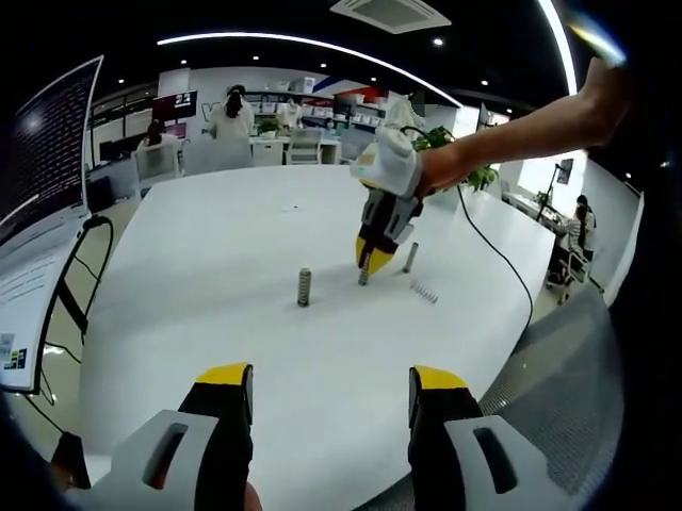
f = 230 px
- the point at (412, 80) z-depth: 416.8 centimetres
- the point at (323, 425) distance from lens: 17.7 centimetres
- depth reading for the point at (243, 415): 6.7 centimetres
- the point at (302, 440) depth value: 16.1 centimetres
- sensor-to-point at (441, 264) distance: 44.9 centimetres
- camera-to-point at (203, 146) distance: 96.4 centimetres
